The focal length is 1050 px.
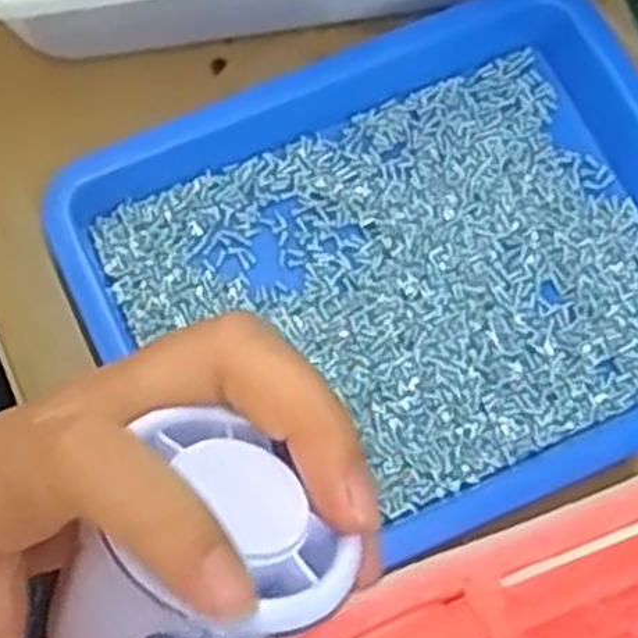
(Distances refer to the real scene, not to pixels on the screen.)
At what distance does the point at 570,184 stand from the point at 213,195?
0.133 meters

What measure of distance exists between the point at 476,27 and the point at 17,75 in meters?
0.181

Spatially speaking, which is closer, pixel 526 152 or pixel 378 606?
pixel 378 606

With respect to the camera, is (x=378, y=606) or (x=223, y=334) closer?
(x=223, y=334)

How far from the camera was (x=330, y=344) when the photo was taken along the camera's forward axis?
0.370m

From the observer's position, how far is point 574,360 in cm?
38.0

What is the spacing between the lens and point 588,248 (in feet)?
1.292

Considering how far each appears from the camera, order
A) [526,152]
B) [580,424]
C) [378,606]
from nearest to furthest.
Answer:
[378,606], [580,424], [526,152]

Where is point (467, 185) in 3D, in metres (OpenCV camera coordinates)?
(0.055, -0.049, 0.402)

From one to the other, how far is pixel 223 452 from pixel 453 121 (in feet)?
0.743

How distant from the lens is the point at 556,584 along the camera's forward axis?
31.4 centimetres

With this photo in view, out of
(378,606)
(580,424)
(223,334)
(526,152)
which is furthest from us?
(526,152)

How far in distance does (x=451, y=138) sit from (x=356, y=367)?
10.1cm

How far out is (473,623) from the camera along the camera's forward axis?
305mm

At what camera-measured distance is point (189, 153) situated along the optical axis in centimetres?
38.7

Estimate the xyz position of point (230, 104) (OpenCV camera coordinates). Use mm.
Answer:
(-33, -77, 384)

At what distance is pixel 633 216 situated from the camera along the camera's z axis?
401 mm

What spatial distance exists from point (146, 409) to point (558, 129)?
0.244 metres

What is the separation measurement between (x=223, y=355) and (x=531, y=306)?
18.8 cm

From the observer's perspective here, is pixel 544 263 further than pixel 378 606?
Yes

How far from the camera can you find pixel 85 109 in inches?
16.77

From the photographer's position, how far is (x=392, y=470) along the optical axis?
0.359 meters

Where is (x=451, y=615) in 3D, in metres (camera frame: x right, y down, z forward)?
(0.038, 0.087, 0.306)
